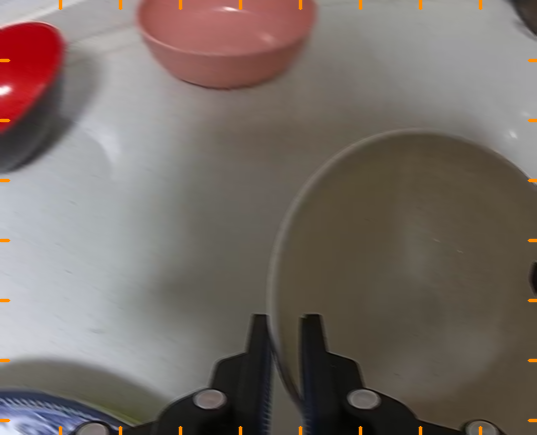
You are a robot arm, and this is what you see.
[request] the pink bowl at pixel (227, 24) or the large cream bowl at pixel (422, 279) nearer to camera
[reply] The large cream bowl.
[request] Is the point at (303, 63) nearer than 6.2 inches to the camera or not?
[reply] Nope.
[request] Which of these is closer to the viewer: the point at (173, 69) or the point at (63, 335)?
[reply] The point at (63, 335).
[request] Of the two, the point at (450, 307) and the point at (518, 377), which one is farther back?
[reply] The point at (450, 307).
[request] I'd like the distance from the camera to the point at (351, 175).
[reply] 5.5 inches.
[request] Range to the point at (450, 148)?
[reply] 5.4 inches.
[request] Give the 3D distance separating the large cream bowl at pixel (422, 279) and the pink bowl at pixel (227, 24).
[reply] 9.3 inches.
